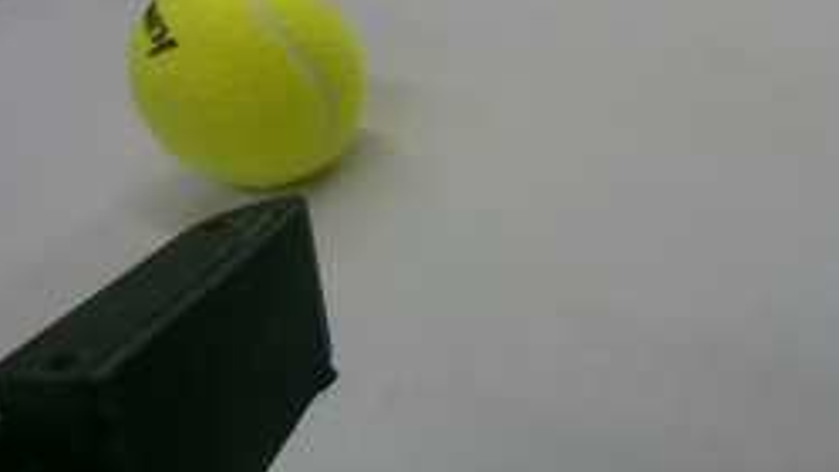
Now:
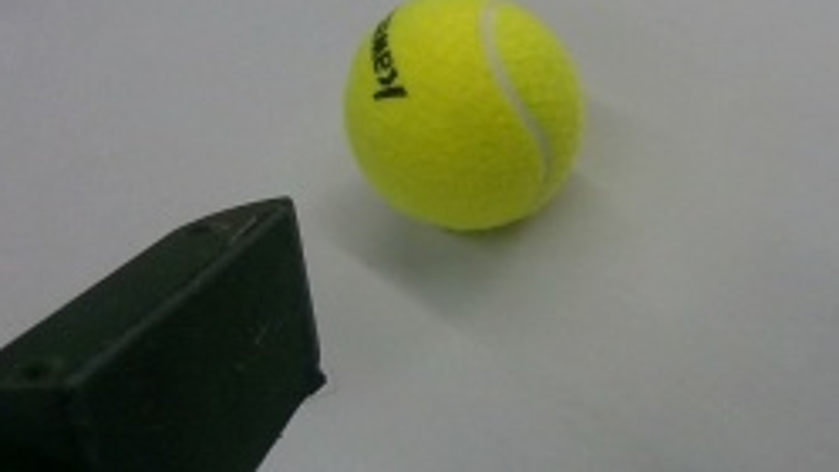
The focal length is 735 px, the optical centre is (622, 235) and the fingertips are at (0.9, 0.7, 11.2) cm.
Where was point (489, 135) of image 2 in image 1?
[261, 70]
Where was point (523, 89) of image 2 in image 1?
[290, 29]
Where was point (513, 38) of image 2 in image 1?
out of view
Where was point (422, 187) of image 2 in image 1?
[209, 129]
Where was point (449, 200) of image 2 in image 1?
[238, 139]
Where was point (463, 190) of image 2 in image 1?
[248, 127]
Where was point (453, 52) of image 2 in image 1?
[216, 2]
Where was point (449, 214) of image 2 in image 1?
[242, 155]
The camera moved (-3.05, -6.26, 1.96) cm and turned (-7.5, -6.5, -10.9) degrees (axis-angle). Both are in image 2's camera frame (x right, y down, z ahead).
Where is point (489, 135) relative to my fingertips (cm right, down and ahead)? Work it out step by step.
In image 1: (261, 70)
Lens distortion: small
With the camera's turn undone = (261, 70) rotated by (7.5, 6.5, 10.9) degrees = (392, -83)
Parallax in y = -83 - 135 = -218 px
Pixels from centre = -83 - 235 = -318 px
Depth = (focal length × move down - pixels from centre × move ahead) / parallax = (735 × (-6.26) - (-318) × 1.96) / (-218) = (-4601.1 - (-623.28)) / (-218) = -3977.82 / (-218) = 18.2 cm
Right of the camera = (x - centre x) × depth / focal length = (489 - 622) × 18.2 / 735 = -3.3 cm
Down from the camera = (y - centre y) × depth / focal length = (135 - 235) × 18.2 / 735 = -2.5 cm
Offset = (right, down, depth) - fingertips = (-3.3, -2.5, 18.2) - (0.9, 0.7, 11.2) = (-4.2, -3.2, 7.0) cm
Would closing now pinch that exact spot? no
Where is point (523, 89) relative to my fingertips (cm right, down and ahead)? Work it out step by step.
In image 1: (290, 29)
Lens distortion: small
With the camera's turn undone = (290, 29) rotated by (7.5, 6.5, 10.9) degrees = (425, -121)
Parallax in y = -121 - 89 = -210 px
Pixels from centre = -121 - 235 = -356 px
Depth = (focal length × move down - pixels from centre × move ahead) / parallax = (735 × (-6.26) - (-356) × 1.96) / (-210) = (-4601.1 - (-697.76)) / (-210) = -3903.34 / (-210) = 18.6 cm
Right of the camera = (x - centre x) × depth / focal length = (523 - 622) × 18.6 / 735 = -2.5 cm
Down from the camera = (y - centre y) × depth / focal length = (89 - 235) × 18.6 / 735 = -3.7 cm
Offset = (right, down, depth) - fingertips = (-2.5, -3.7, 18.6) - (0.9, 0.7, 11.2) = (-3.4, -4.4, 7.4) cm
Would closing now pinch that exact spot? no
